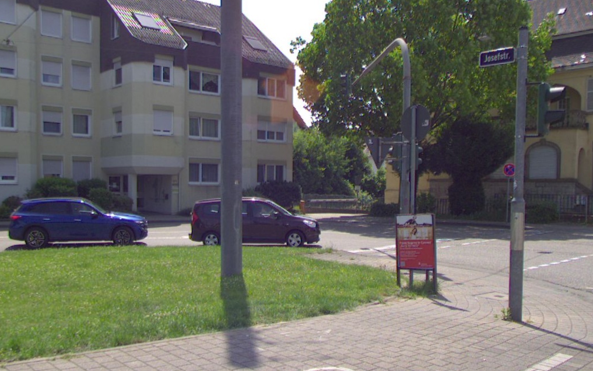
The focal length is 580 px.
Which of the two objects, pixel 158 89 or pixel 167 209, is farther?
pixel 167 209

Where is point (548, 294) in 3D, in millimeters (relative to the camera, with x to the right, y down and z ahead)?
(4105, 1731, 9780)

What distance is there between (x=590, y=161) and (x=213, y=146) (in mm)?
22551

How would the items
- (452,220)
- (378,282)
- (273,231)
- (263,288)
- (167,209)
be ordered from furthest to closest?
1. (167,209)
2. (452,220)
3. (273,231)
4. (378,282)
5. (263,288)

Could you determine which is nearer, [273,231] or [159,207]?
[273,231]

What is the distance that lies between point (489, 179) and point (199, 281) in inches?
1266

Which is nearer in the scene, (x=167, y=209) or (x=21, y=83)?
(x=21, y=83)

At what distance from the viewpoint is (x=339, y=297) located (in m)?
7.53

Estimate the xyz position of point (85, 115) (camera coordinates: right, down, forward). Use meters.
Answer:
(-13.46, -4.26, 36.06)

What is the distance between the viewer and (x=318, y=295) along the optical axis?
7.62 meters

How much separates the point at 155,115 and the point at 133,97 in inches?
58.5

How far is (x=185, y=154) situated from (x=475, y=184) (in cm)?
1655

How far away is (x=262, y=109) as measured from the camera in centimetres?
3710

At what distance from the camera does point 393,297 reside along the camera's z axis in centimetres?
820

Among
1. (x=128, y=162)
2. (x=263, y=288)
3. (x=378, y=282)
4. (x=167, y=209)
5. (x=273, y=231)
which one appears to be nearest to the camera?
(x=263, y=288)

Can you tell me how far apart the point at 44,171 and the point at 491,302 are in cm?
2915

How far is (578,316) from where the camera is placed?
794 cm

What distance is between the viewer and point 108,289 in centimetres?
873

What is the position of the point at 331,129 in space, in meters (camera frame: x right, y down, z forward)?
(1.77, -2.79, 30.42)

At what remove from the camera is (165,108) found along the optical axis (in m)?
32.2

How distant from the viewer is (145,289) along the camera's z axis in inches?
341

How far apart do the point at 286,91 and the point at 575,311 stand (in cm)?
3166

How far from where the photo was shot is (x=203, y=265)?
11936 mm
